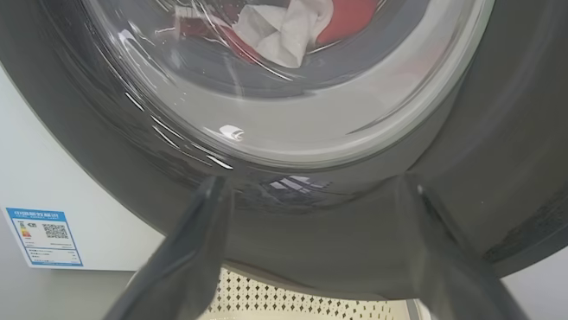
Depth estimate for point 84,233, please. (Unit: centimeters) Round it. about 54 centimeters
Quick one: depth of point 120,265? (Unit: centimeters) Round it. about 59 centimeters
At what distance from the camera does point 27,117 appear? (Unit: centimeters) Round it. about 42 centimeters
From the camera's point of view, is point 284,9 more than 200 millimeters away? yes
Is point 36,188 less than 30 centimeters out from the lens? no
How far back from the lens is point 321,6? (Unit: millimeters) about 435 millimeters
